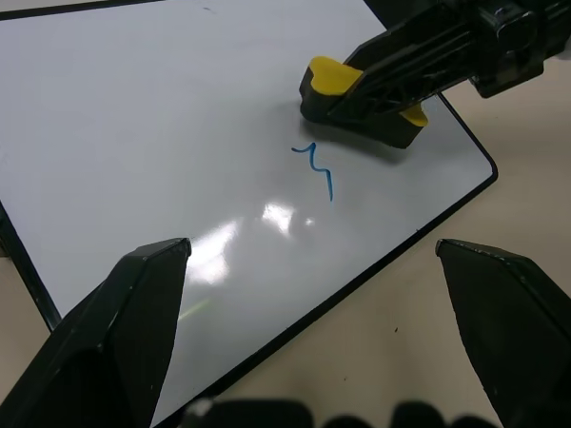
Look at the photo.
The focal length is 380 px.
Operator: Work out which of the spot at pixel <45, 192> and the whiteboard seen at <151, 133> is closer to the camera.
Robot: The spot at pixel <45, 192> is the nearer one.
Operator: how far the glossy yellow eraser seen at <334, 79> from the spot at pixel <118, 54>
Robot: Roughly 11.2 cm.
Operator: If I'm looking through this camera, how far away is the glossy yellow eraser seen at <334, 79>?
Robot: I'd estimate 19.2 cm.
